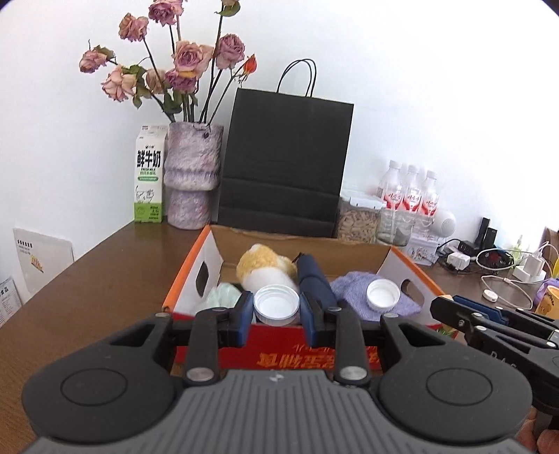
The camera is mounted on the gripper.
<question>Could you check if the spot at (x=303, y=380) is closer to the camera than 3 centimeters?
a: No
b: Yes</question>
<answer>a: No</answer>
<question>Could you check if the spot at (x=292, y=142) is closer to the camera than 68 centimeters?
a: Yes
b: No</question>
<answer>a: Yes</answer>
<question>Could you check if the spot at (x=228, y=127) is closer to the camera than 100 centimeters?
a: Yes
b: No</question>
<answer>a: Yes</answer>
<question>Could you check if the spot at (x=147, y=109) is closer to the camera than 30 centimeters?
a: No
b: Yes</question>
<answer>a: No</answer>
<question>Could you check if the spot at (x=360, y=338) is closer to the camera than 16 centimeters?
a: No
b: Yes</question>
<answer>b: Yes</answer>
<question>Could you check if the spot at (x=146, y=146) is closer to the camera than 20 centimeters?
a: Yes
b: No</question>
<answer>b: No</answer>
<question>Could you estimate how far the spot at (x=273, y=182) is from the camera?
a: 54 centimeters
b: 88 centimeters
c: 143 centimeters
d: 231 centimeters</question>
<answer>a: 54 centimeters</answer>
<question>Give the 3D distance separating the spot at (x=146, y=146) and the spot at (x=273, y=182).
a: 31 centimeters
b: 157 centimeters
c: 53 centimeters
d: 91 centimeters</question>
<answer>a: 31 centimeters</answer>
